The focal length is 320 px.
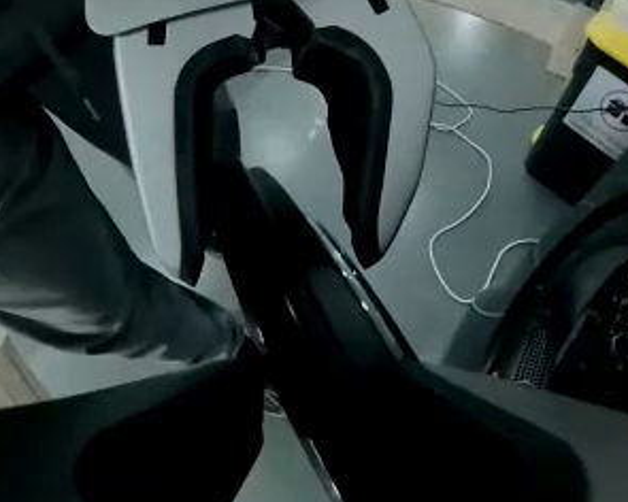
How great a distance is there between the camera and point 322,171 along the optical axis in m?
1.13

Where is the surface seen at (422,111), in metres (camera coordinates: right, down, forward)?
(0.041, -0.053, 0.112)

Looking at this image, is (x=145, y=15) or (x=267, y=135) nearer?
(x=145, y=15)

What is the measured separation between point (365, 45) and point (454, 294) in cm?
87.9

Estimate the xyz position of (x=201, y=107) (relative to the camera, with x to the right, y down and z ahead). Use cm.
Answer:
(-3.9, -4.8, 10.0)

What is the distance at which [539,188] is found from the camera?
3.199 feet

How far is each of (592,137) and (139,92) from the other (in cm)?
111.2

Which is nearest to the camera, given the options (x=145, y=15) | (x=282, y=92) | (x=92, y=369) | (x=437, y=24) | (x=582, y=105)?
(x=145, y=15)

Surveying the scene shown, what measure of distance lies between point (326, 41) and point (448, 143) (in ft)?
3.78

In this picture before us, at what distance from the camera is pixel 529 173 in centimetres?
100.6

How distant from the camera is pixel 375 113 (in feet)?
0.36

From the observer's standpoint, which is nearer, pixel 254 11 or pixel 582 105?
pixel 254 11

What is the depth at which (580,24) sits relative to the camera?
152.0 cm

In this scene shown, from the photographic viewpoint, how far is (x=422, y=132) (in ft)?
0.37

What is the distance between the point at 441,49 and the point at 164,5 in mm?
1749

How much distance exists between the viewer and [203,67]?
0.09 metres

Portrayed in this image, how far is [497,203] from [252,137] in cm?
95.1

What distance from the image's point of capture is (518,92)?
120.7 cm

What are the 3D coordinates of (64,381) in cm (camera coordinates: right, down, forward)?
(-91.3, 50.0, 101.3)

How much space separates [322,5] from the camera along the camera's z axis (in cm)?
9.4

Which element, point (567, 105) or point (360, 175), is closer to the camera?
point (360, 175)

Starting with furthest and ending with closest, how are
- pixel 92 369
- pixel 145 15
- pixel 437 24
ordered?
pixel 437 24 → pixel 92 369 → pixel 145 15

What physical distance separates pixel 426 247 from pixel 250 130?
0.84 metres
